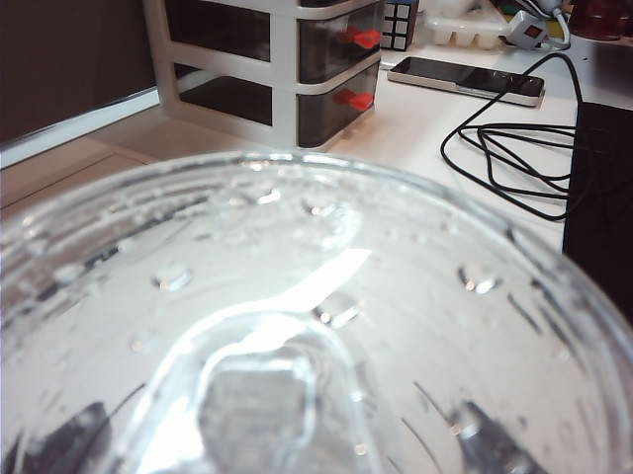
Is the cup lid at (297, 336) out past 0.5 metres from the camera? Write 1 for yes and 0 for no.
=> 0
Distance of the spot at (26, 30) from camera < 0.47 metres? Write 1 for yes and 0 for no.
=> 1
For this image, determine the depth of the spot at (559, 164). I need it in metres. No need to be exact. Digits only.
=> 0.36
